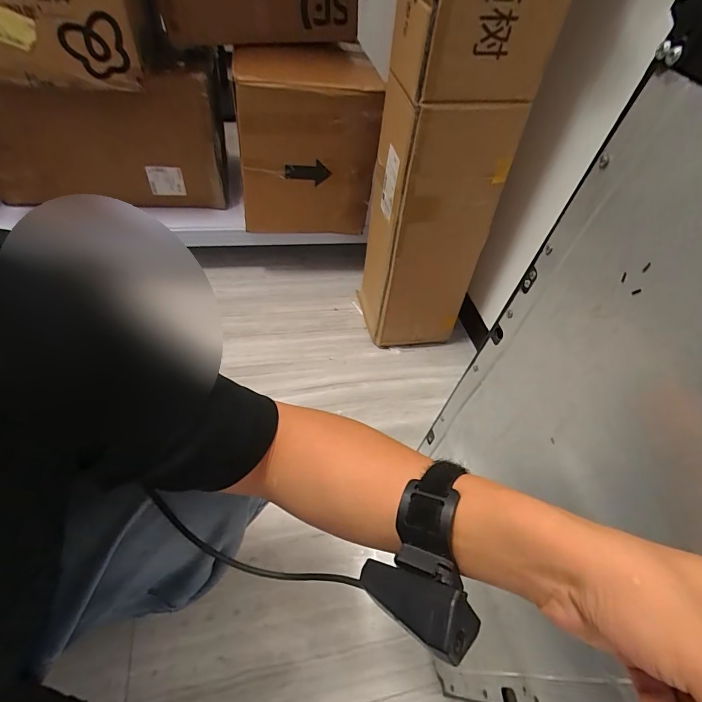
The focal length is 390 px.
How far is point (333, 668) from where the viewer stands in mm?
587

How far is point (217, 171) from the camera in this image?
97.3cm

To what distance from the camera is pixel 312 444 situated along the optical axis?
0.29 m

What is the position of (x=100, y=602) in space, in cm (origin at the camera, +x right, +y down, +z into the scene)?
(-23.3, 23.4, 36.2)

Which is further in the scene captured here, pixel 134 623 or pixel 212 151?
pixel 212 151

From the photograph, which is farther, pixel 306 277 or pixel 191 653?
pixel 306 277

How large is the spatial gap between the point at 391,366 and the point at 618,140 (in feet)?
2.38

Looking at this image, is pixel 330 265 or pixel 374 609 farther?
pixel 330 265

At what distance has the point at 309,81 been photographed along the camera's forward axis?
0.75 meters

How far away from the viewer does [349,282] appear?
3.652 ft

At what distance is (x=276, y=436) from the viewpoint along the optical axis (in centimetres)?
29.8

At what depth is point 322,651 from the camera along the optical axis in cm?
60.0

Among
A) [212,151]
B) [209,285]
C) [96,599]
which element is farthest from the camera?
[209,285]

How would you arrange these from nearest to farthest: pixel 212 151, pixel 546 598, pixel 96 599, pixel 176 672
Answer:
pixel 546 598
pixel 96 599
pixel 176 672
pixel 212 151

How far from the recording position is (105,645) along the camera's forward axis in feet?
1.90

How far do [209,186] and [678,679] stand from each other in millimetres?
1095

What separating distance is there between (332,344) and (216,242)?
0.41 metres

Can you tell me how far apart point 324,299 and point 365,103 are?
463mm

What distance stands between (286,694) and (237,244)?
935 mm

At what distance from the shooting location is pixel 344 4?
0.77m

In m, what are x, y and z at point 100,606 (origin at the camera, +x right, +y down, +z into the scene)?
(-0.234, 0.239, 0.362)

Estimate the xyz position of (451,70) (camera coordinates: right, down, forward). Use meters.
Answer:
(0.141, -0.397, 0.548)

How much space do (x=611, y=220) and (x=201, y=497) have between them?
370 mm
